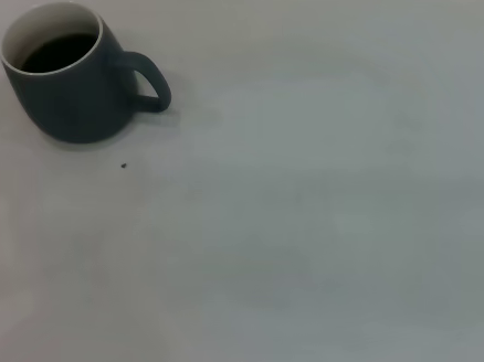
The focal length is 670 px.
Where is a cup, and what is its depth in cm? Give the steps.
Location: (70, 71)
Edges: (49, 4), (114, 134)
Span in pixels = √((114 - 49)² + (134 - 4)²) = 145 px
Physical span ≈ 11.9 cm
Distance = focal length × physical span / span in pixels = 670 × 11.9 / 145 = 55.0 cm
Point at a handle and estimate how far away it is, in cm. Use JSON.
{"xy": [136, 62], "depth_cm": 54.8}
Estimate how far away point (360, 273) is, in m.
0.52
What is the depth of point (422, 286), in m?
0.51
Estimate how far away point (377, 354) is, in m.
0.48
